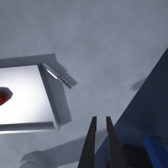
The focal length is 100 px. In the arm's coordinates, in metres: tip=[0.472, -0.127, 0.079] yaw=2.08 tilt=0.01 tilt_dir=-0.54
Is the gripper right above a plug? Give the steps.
Plug: at (55, 74)
Spot straight below the gripper: (101, 104)
Offset right in the picture ~ -0.080 m
Offset up in the picture ~ 0.069 m
Picture right, in the arm's axes = (cos(yaw), sin(yaw)) = (cos(2.08), sin(2.08)) = (-0.487, 0.873)
Picture up, in the arm's axes = (-sin(yaw), cos(yaw)) = (-0.873, -0.487)
Move = offset right * picture right + offset up * picture up = -0.080 * (-0.487, 0.873) + 0.069 * (-0.873, -0.487) = (-0.021, -0.103) m
Target = tip + move = (0.472, -0.127) + (-0.021, -0.103) = (0.451, -0.230) m
Length of the move = sqrt((-0.021)**2 + (-0.103)**2) = 0.105 m
Lined up (within 0.02 m)? 0.105 >= 0.02, so no
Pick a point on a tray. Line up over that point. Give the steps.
Tray: at (20, 100)
Spot straight below the gripper: (101, 104)
Offset right in the picture ~ -0.168 m
Offset up in the picture ~ 0.013 m
Picture right, in the arm's axes = (cos(yaw), sin(yaw)) = (cos(2.08), sin(2.08)) = (-0.487, 0.873)
Picture up, in the arm's axes = (-sin(yaw), cos(yaw)) = (-0.873, -0.487)
Move = offset right * picture right + offset up * picture up = -0.168 * (-0.487, 0.873) + 0.013 * (-0.873, -0.487) = (0.070, -0.153) m
Target = tip + move = (0.472, -0.127) + (0.070, -0.153) = (0.542, -0.280) m
Length of the move = sqrt(0.070**2 + (-0.153)**2) = 0.168 m
Lined up before the move (within 0.02 m)? 0.168 >= 0.02, so no
